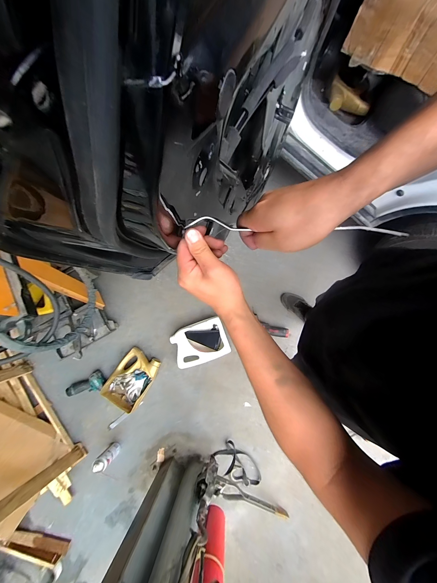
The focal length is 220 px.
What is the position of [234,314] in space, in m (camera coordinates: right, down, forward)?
(0.021, 0.030, 0.285)

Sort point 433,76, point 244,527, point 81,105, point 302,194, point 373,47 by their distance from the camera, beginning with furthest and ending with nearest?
point 244,527
point 373,47
point 433,76
point 302,194
point 81,105

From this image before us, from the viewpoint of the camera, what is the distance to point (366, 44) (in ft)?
2.64

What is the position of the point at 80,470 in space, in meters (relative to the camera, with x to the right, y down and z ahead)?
(-0.712, 0.926, 1.145)

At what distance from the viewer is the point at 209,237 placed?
0.951 ft

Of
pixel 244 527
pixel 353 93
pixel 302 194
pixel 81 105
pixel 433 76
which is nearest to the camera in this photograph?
pixel 81 105

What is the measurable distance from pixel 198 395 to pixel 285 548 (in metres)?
0.84

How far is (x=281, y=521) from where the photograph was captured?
3.760 feet

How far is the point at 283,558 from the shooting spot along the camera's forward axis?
3.574 ft

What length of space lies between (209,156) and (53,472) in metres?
1.45

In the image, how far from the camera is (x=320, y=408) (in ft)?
0.89

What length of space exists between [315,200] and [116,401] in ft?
4.47

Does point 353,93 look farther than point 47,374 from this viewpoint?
No

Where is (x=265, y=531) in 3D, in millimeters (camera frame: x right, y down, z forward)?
(236, 1205, 1112)

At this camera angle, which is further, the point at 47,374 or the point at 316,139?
the point at 47,374

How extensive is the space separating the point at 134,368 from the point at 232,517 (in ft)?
2.91

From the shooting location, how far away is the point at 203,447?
3.900ft

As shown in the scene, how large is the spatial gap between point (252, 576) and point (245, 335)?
1.52 meters

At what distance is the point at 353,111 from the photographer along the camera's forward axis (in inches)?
40.52

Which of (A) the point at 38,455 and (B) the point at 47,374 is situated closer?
(A) the point at 38,455

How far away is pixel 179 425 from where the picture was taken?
1.22m

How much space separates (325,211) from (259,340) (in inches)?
6.58

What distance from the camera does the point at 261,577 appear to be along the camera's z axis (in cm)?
105.9
